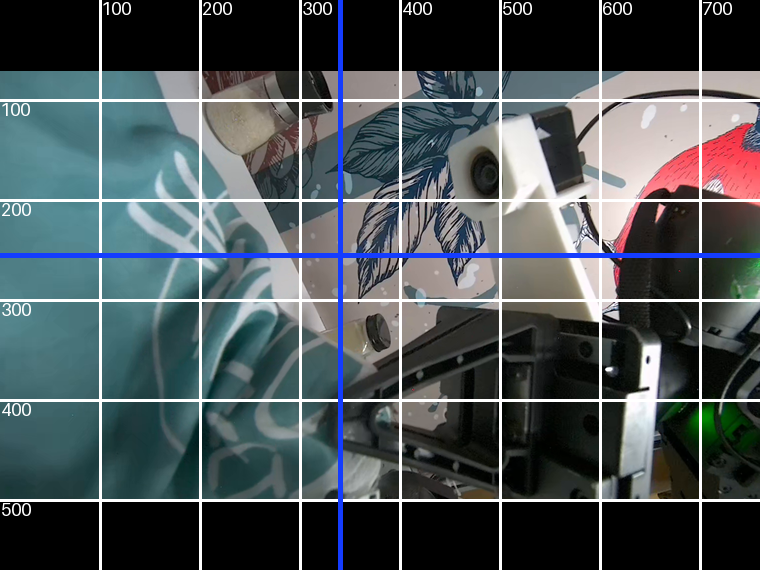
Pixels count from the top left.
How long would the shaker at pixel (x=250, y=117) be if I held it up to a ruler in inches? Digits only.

5.4

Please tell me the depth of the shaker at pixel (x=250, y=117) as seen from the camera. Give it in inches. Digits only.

14.9

